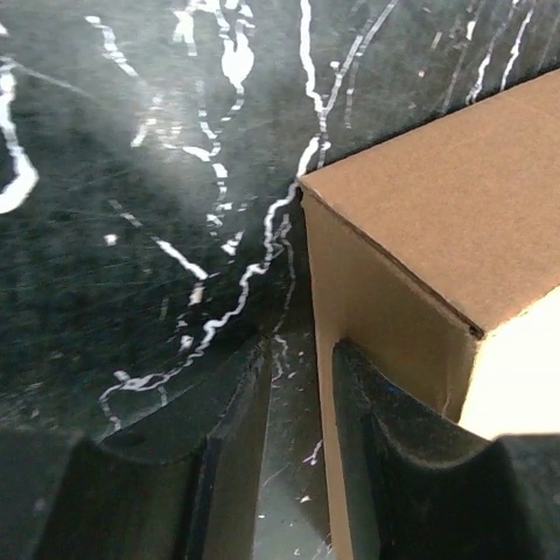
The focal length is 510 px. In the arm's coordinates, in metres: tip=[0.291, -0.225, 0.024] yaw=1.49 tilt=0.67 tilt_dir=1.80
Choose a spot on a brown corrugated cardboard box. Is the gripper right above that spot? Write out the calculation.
Brown corrugated cardboard box: at (541, 238)
Where the gripper would land: (285, 330)
Gap right in the picture ≈ 0.029 m
Gap up in the picture ≈ 0.051 m
Picture right, in the arm's axes = (cos(yaw), sin(yaw)) = (cos(1.49), sin(1.49)) = (0.081, 0.997)
Picture up, in the arm's axes = (-sin(yaw), cos(yaw)) = (-0.997, 0.081)
Move = gap right · picture right + gap up · picture up = 0.029 · (0.081, 0.997) + 0.051 · (-0.997, 0.081) = (-0.048, 0.033) m
New position = tip + move = (0.291, -0.225) + (-0.048, 0.033) = (0.243, -0.192) m
Distance to move = √((-0.048)² + 0.033²) = 0.058 m
Lined up (within 0.02 m)? 0.058 ≥ 0.02, so no
